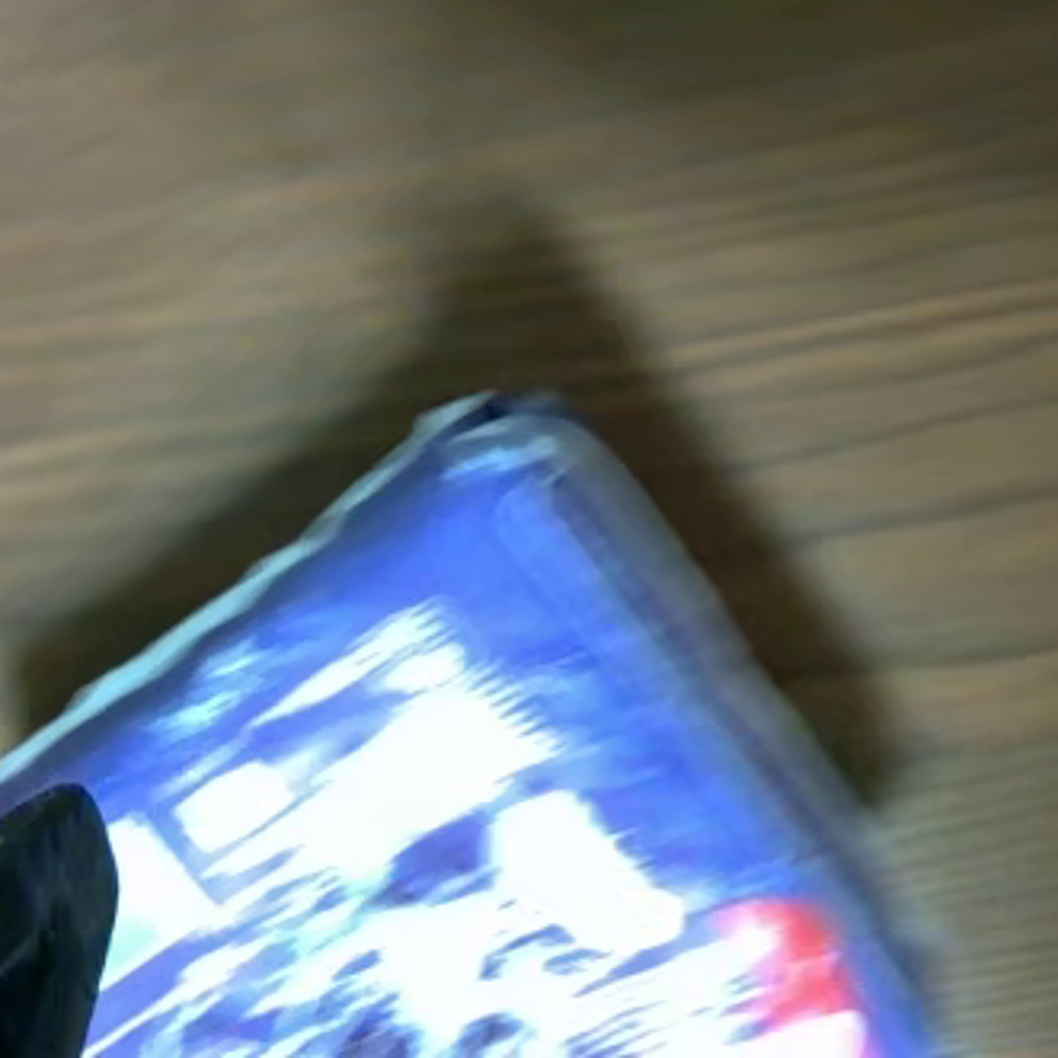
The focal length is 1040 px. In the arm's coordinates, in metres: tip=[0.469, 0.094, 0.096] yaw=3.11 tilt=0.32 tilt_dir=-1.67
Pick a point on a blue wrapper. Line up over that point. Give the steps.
Blue wrapper: pixel (449, 768)
Where the gripper would land: (599, 673)
Gap right in the picture ~ -0.023 m
Gap up in the picture ~ -0.016 m
Picture right, in the arm's axes = (cos(yaw), sin(yaw)) = (cos(3.11), sin(3.11)) = (-1.000, 0.032)
Picture up, in the arm's axes = (-sin(yaw), cos(yaw)) = (-0.032, -1.000)
Move = gap right * picture right + gap up * picture up = -0.023 * (-1.000, 0.032) + (-0.016) * (-0.032, -1.000) = (0.024, 0.015) m
Goal = tip + move = (0.469, 0.094) + (0.024, 0.015) = (0.493, 0.109) m
Distance to move = sqrt(0.024**2 + 0.015**2) = 0.028 m
Lined up to begin with (within 0.02 m)? 0.028 >= 0.02, so no
